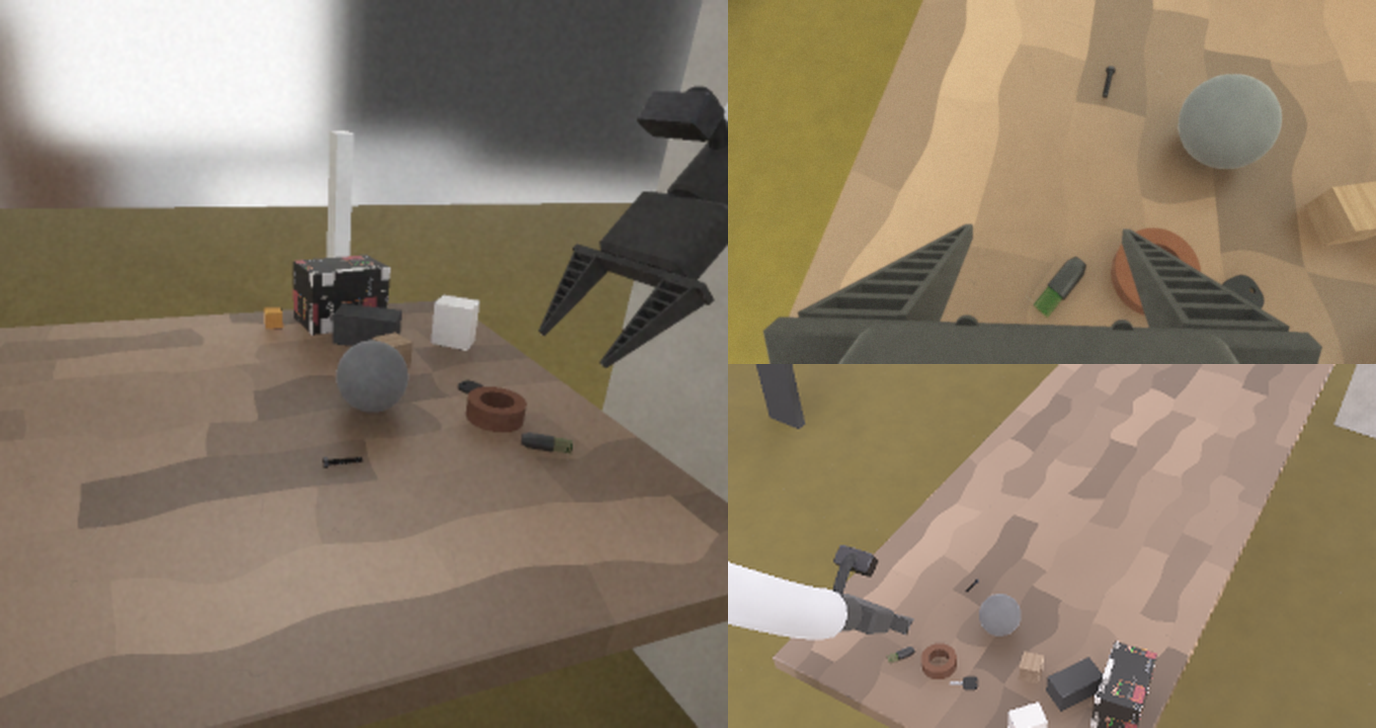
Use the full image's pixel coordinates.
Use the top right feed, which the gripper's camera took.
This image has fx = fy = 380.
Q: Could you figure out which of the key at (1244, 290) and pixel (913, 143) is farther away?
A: Pixel (913, 143)
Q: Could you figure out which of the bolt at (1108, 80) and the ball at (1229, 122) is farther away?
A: The bolt
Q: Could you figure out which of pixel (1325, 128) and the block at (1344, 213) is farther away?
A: Pixel (1325, 128)
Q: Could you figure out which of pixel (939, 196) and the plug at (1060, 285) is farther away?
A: Pixel (939, 196)
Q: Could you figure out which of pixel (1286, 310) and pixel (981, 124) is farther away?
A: Pixel (981, 124)
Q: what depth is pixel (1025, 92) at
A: 0.322m
